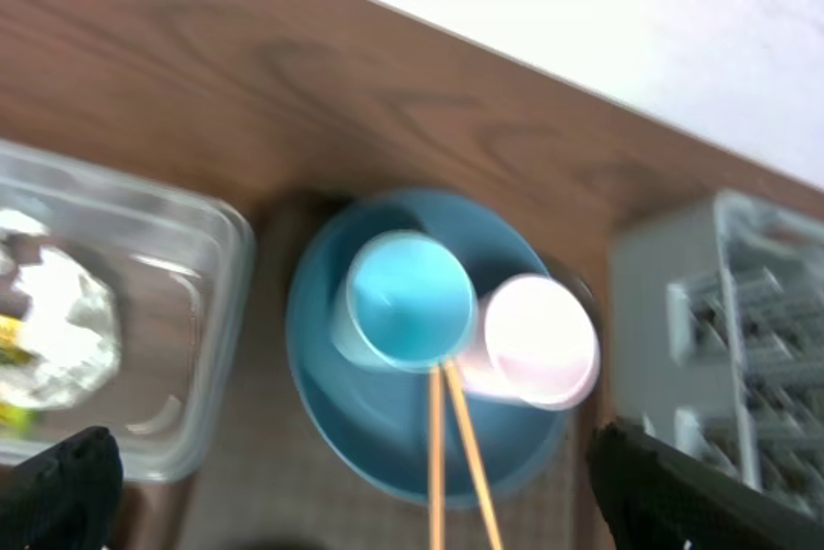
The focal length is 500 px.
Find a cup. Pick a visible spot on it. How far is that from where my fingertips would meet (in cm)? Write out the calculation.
Where the fingertips would meet: at (346, 451), depth ≈ 9.5 cm
Cup: at (403, 318), depth ≈ 30.6 cm
Ahead = object depth − fingertip depth = 30.6 − 9.5 = 21.1 cm
Right of the fingertips ≈ 3.3 cm
Down from the fingertips ≈ -0.8 cm
Total distance = √(ahead² + right² + down²) = √(21.1² + 3.3² + (-0.8)²) = 21.4 cm
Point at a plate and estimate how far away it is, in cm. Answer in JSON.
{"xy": [366, 405], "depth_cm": 33.9}
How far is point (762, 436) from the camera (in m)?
0.432
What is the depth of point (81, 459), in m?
0.085
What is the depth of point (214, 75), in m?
0.379
